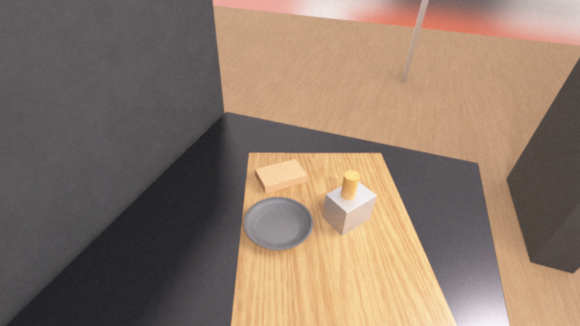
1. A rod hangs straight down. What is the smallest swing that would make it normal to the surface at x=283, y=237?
0°
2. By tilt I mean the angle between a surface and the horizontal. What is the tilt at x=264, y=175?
1°
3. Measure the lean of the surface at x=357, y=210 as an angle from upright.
1°
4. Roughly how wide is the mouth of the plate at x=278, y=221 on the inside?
143 millimeters
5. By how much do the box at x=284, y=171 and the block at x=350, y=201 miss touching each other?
118 millimeters
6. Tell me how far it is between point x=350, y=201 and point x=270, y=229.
187 millimeters
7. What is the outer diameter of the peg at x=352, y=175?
32 millimeters
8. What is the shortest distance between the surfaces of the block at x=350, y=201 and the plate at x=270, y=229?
30 millimeters
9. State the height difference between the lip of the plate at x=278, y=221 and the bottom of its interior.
17 millimeters
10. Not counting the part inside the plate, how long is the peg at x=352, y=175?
57 millimeters
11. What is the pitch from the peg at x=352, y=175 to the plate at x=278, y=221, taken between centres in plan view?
153 millimeters
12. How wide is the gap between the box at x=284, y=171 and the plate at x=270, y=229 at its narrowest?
35 millimeters
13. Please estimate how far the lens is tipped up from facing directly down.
52°
